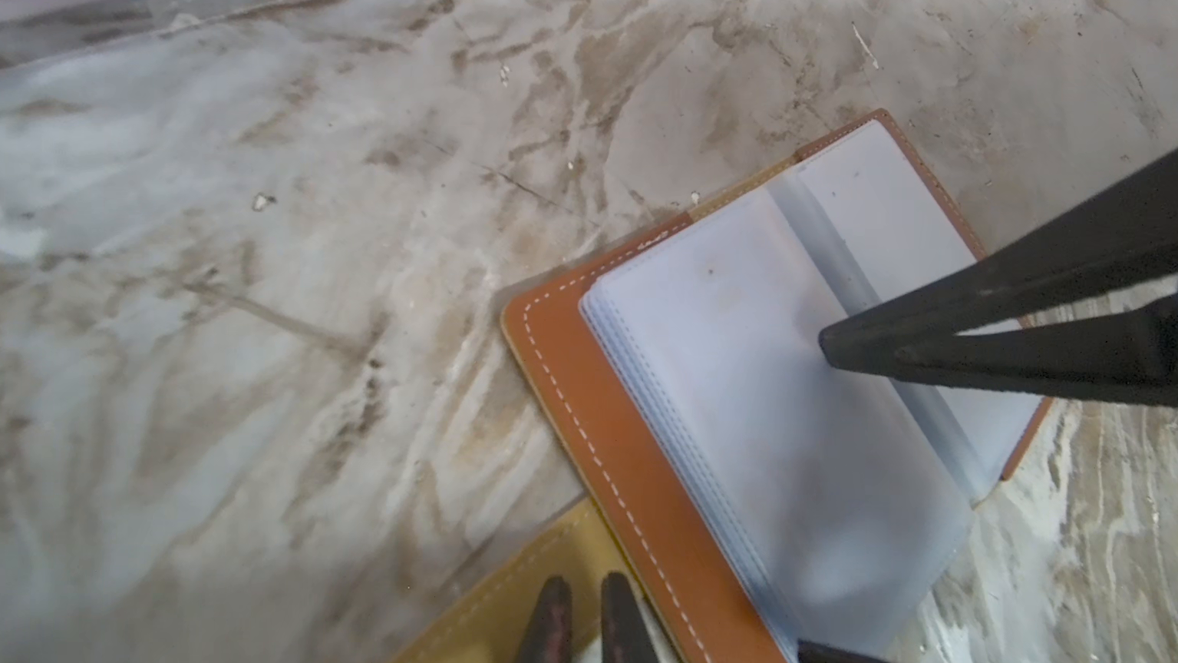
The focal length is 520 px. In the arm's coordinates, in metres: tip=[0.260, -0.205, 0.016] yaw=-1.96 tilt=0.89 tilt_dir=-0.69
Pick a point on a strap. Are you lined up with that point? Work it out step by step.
Strap: at (466, 647)
Where the gripper would land if lowered vertically: (567, 611)
Gap right in the image: about -0.020 m
Gap up in the image: about -0.005 m
Image right, in the arm's axes = (cos(yaw), sin(yaw)) = (cos(-1.96), sin(-1.96)) = (-0.379, -0.925)
Image up, in the arm's axes = (-sin(yaw), cos(yaw)) = (0.925, -0.379)
Move = gap right * image right + gap up * image up = -0.020 * (-0.379, -0.925) + (-0.005) * (0.925, -0.379) = (0.003, 0.020) m
Target = tip + move = (0.260, -0.205) + (0.003, 0.020) = (0.263, -0.185) m
Length of the move = sqrt(0.003^2 + 0.020^2) = 0.02022 m
Lined up (within 0.02 m)? 0.02022 >= 0.02, so no
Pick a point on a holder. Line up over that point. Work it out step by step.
Holder: at (623, 470)
Where the gripper would land if lowered vertically: (567, 611)
Gap right in the image: about 0.010 m
Gap up in the image: about 0.023 m
Image right, in the arm's axes = (cos(yaw), sin(yaw)) = (cos(-1.96), sin(-1.96)) = (-0.379, -0.925)
Image up, in the arm's axes = (-sin(yaw), cos(yaw)) = (0.925, -0.379)
Move = gap right * image right + gap up * image up = 0.010 * (-0.379, -0.925) + 0.023 * (0.925, -0.379) = (0.017, -0.018) m
Target = tip + move = (0.260, -0.205) + (0.017, -0.018) = (0.277, -0.223) m
Length of the move = sqrt(0.017^2 + (-0.018)^2) = 0.025 m
Lined up before moving (within 0.02 m)? 0.025 >= 0.02, so no
